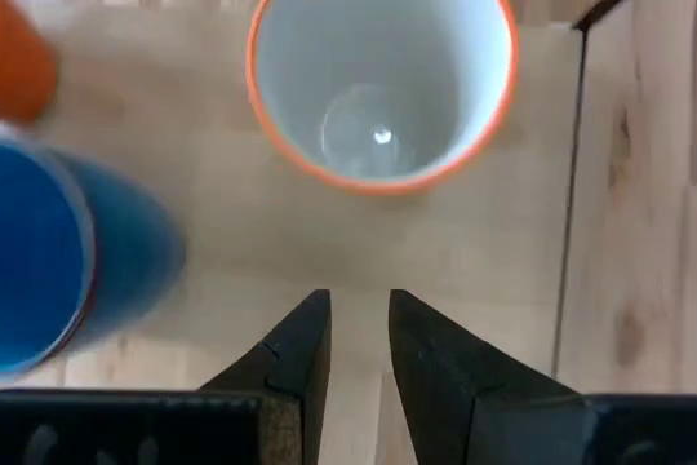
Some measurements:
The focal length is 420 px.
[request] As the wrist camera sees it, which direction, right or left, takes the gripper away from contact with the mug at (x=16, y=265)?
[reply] right
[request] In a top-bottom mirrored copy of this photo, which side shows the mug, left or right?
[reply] left
